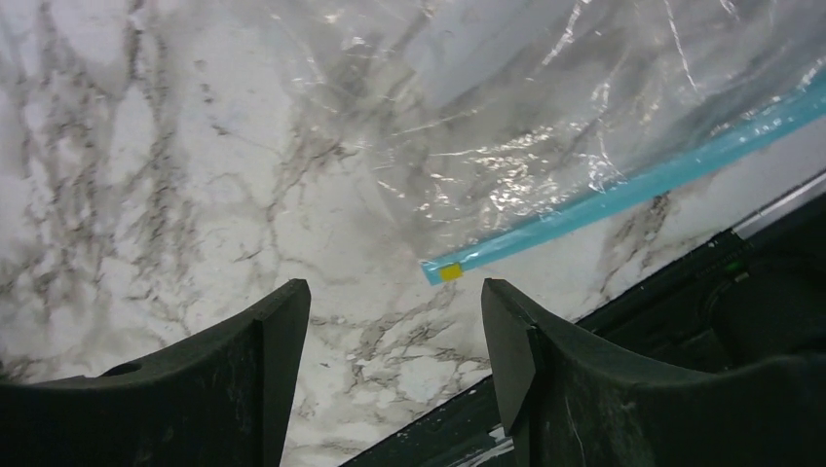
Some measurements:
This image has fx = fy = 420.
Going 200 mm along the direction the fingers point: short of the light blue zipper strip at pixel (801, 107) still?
no
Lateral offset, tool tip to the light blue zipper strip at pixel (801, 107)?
right by 187 mm
